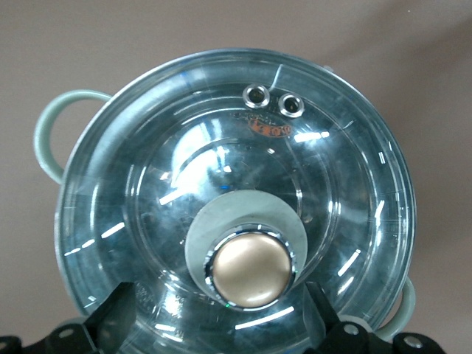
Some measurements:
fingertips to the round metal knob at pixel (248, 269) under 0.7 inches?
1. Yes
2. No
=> 2
